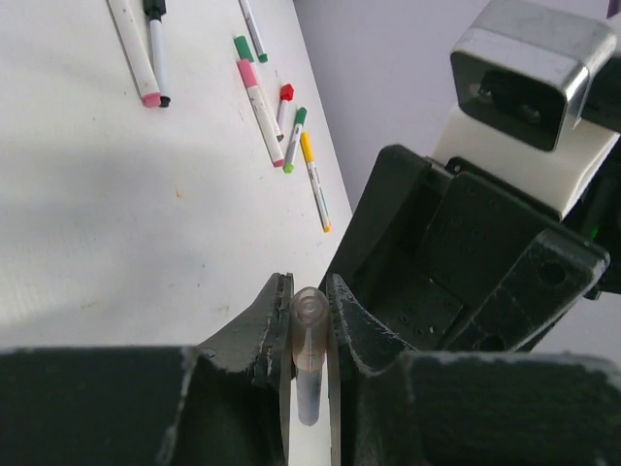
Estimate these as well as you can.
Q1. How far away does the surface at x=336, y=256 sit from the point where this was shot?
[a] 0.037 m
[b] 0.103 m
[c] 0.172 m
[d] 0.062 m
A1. c

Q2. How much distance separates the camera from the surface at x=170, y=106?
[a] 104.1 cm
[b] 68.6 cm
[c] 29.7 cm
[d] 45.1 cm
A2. c

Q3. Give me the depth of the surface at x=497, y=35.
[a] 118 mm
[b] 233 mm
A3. a

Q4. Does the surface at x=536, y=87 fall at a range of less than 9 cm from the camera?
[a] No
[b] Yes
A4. a

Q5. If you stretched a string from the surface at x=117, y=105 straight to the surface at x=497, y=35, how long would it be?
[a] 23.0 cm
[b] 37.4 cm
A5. a

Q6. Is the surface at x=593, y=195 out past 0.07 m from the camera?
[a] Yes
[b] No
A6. a

